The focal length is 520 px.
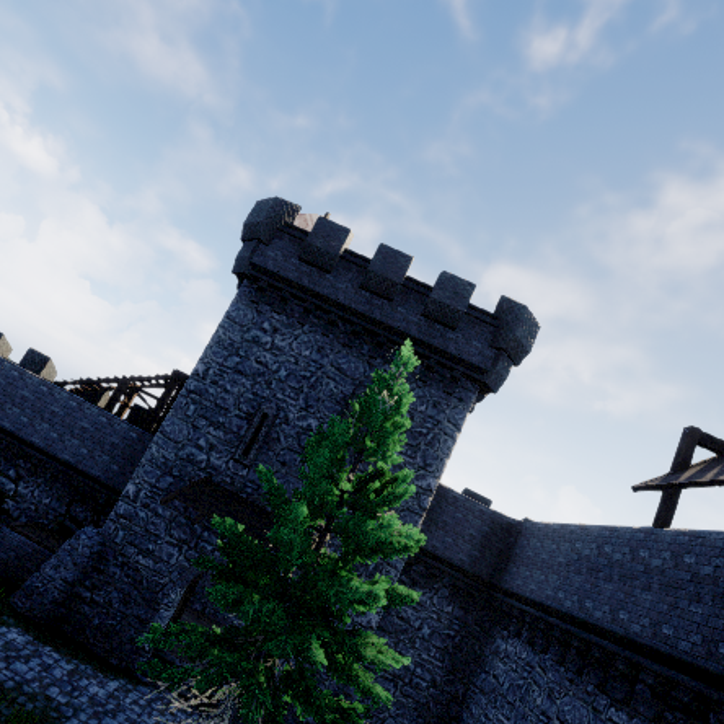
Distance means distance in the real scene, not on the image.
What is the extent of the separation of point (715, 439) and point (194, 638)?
14.1 m

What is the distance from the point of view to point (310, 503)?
957cm

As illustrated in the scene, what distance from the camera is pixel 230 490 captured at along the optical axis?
1778 centimetres

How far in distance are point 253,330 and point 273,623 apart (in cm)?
1260

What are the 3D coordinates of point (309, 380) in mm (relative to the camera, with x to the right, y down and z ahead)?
(-2074, 708, 19158)

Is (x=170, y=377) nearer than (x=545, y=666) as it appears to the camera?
No

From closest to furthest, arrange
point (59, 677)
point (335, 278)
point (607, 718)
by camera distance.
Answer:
point (607, 718)
point (59, 677)
point (335, 278)

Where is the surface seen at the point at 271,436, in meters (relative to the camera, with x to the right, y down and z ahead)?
(-3.36, 2.68, 18.45)

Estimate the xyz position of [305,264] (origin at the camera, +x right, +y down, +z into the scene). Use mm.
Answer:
(-2272, -3681, 19890)

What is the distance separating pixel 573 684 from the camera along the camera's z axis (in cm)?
1365

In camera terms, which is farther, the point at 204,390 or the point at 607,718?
the point at 204,390

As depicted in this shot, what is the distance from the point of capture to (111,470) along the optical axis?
20399mm

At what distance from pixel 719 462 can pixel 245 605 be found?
12309 millimetres

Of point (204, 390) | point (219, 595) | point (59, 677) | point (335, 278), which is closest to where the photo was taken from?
point (219, 595)

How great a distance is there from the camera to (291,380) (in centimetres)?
1909

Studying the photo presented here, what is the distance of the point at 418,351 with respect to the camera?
767 inches

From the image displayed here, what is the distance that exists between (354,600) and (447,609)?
13219 millimetres

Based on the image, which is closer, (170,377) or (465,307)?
(465,307)

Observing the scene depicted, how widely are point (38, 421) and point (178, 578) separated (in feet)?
31.9

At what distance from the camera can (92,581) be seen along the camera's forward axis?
1625 centimetres

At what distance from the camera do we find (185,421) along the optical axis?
1827 cm

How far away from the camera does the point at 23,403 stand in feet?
68.1

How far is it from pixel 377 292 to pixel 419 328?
205cm
